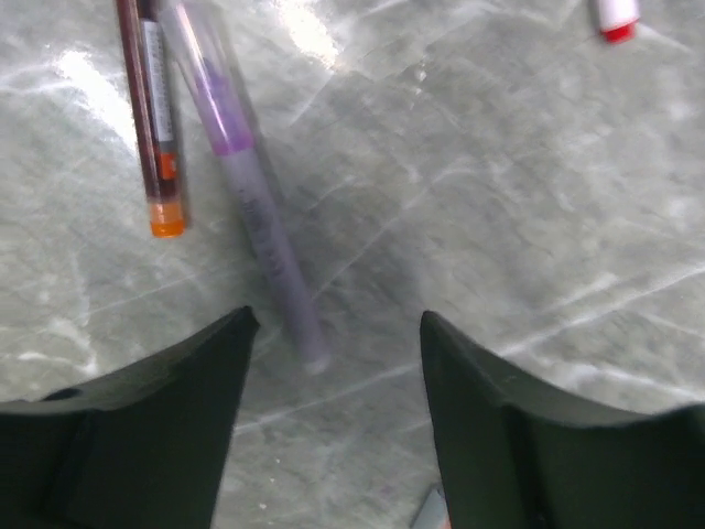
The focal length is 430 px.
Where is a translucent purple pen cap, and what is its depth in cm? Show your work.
Pixel: (190, 30)
Edges: (188, 85), (228, 69)
Size in pixels = sqrt((228 - 188)^2 + (85 - 69)^2) = 43 px
True size: about 1.2 cm
Distance = focal length * true size / size in pixels = 430 * 1.2 / 43 = 12.0 cm
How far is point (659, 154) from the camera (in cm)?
15.5
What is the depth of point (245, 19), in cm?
12.0
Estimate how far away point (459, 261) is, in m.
0.158
